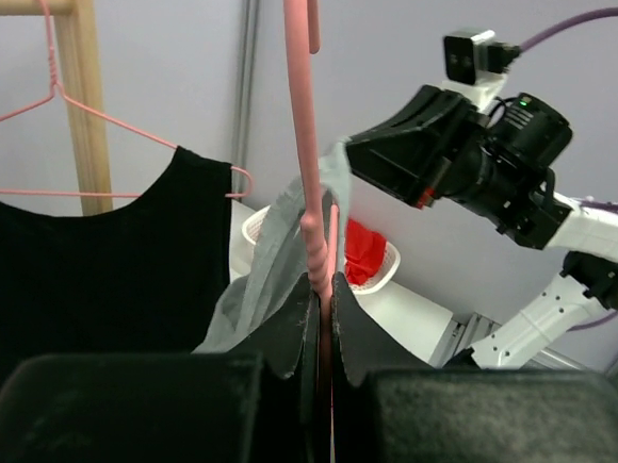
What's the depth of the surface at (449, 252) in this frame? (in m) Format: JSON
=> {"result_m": 0.951}
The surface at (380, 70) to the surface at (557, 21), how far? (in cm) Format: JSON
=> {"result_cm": 32.7}
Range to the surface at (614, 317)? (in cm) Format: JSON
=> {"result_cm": 83.5}
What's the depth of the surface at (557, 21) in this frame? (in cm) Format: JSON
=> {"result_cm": 66.6}
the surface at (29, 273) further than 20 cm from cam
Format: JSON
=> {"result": true}
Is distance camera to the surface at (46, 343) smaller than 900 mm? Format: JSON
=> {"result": true}
